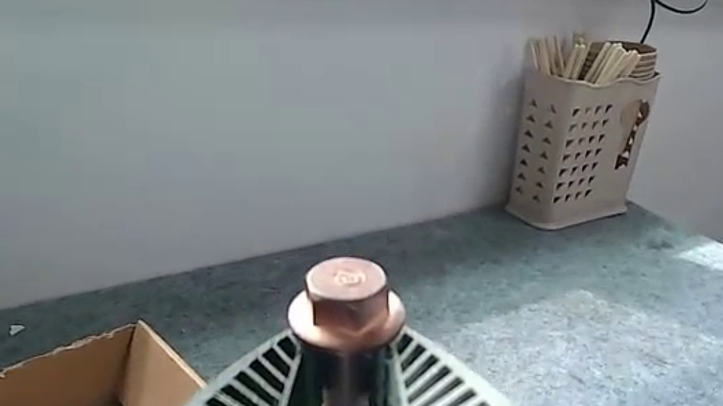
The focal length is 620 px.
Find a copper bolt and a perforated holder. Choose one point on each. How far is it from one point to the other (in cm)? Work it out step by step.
Copper bolt: at (345, 297), depth ≈ 11.5 cm
Perforated holder: at (577, 131), depth ≈ 62.4 cm
Offset across the image ≈ 24.7 cm
Depth offset = 62.4 − 11.5 = 50.9 cm
Total distance = √(offset across the image² + depth offset²) = √(24.7² + 50.9²) = 56.6 cm
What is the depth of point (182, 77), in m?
0.46
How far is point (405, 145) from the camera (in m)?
0.60
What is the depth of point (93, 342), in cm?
34.9
